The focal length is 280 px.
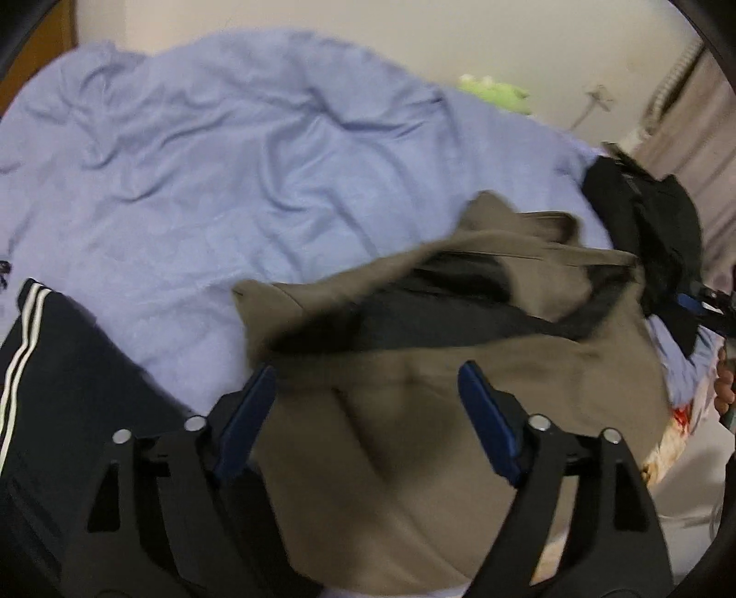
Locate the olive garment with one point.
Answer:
[413,436]

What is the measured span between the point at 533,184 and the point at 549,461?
0.477m

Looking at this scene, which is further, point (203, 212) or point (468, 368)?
point (203, 212)

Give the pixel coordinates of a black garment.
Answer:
[653,221]

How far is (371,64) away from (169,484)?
48.4cm

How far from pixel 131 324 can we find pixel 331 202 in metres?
0.217

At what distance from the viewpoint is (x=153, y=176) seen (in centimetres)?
22.6

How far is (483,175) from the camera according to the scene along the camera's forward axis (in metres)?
0.356

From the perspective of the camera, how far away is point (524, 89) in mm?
603

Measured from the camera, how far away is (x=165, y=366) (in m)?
0.171

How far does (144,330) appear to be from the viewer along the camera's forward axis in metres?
0.175

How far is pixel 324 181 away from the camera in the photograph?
0.268 m

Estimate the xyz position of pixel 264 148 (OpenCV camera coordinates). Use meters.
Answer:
(-0.100, -0.146, 0.239)

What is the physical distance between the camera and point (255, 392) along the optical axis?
0.282ft

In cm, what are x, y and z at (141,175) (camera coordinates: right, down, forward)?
(-25.7, -13.8, 22.5)

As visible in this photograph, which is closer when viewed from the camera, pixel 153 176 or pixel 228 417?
pixel 228 417

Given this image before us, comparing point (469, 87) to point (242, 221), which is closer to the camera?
point (242, 221)

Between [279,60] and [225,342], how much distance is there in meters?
0.343

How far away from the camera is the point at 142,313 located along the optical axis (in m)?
0.180

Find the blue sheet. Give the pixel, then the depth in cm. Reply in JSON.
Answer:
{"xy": [207, 184], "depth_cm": 22.9}
